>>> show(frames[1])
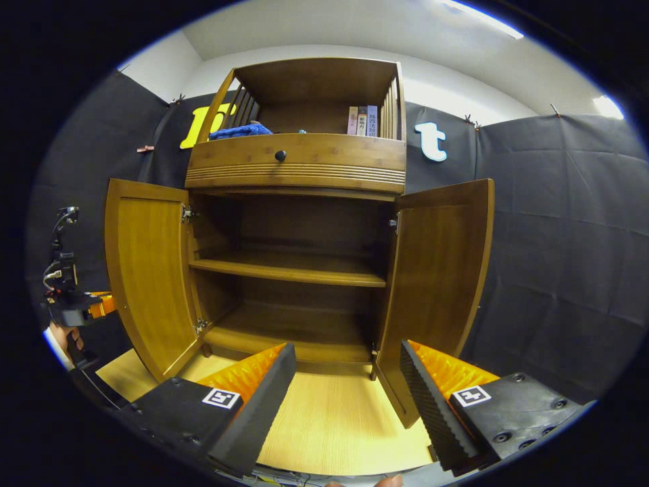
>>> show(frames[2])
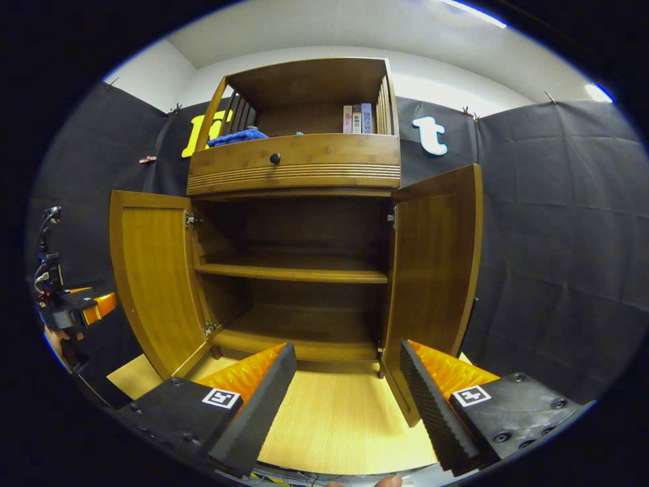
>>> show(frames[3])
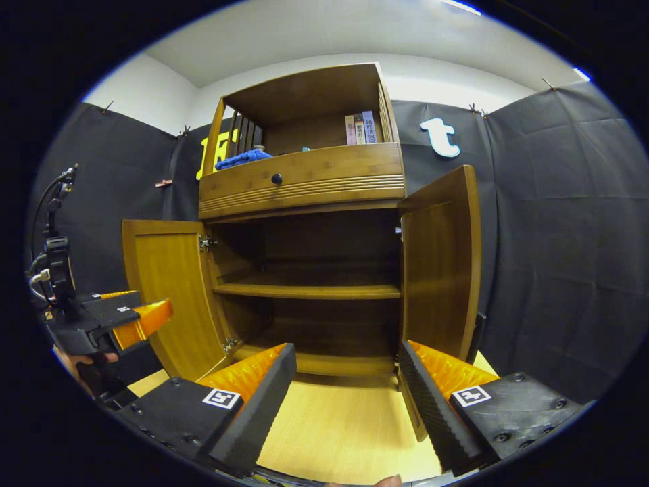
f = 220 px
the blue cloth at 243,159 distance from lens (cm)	56
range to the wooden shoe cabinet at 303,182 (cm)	48
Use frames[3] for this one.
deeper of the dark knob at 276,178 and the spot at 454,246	dark knob at 276,178
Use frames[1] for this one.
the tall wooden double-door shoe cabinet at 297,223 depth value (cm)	85
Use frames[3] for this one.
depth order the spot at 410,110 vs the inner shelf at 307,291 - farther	spot at 410,110
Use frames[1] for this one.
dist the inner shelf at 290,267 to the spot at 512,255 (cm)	100
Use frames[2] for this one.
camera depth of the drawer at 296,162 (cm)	47
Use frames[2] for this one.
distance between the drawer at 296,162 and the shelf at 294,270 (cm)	31
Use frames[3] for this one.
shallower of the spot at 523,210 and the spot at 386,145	spot at 386,145
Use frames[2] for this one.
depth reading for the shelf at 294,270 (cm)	56
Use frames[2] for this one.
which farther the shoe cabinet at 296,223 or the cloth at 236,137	shoe cabinet
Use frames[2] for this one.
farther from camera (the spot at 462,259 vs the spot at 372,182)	spot at 372,182
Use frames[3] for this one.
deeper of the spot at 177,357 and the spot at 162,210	spot at 162,210
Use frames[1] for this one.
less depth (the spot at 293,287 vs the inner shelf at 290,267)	inner shelf at 290,267
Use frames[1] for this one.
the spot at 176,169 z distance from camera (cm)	89
